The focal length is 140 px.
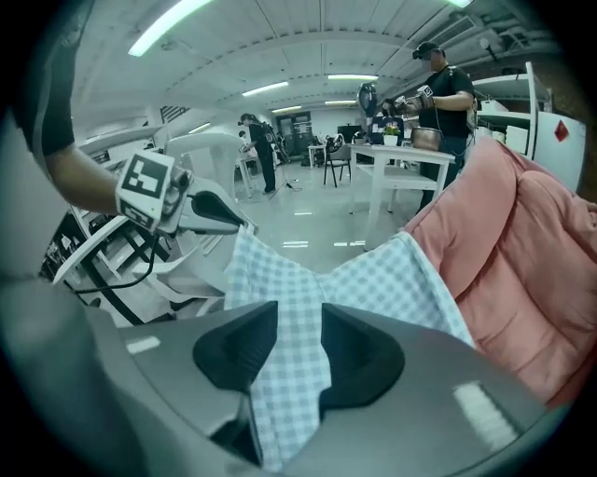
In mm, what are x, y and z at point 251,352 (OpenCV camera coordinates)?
(-34, 80, 74)

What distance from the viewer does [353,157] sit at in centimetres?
129.5

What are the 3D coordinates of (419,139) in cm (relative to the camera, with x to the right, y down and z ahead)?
(75.9, -61.4, 65.2)

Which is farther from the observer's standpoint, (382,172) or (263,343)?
(382,172)

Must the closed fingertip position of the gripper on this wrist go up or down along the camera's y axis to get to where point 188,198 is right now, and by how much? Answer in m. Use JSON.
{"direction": "up", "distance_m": 0.105}

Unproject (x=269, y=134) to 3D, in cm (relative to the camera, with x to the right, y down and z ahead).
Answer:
(-60.8, -179.9, 221.3)

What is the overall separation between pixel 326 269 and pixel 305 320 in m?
0.869

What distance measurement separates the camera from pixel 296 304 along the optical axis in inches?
7.83

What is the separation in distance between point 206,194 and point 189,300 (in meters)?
1.093

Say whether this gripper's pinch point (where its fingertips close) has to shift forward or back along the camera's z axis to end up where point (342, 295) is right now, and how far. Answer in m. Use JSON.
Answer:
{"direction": "forward", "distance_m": 0.098}

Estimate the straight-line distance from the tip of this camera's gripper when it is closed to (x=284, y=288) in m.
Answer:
0.128

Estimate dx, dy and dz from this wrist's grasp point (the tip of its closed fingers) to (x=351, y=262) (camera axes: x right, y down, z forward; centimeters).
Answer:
(9.4, -0.1, 13.6)

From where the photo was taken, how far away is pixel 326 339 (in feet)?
0.314

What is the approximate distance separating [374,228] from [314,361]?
0.995 m

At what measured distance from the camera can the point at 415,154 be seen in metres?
0.619

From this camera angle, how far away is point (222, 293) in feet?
1.537

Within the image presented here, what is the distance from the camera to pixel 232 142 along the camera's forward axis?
18.34 inches

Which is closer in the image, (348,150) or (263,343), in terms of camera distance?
(263,343)

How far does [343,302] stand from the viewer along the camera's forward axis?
0.648 feet

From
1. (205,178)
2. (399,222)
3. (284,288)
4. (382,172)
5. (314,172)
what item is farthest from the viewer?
(314,172)

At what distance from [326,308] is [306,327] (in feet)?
0.366

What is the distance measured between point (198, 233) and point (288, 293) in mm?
176

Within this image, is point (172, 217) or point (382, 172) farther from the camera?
point (382, 172)

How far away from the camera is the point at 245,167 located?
2.458m

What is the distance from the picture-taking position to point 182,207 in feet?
0.550

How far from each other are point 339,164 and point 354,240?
1854 mm

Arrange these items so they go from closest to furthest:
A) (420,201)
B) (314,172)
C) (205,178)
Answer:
(205,178) → (420,201) → (314,172)
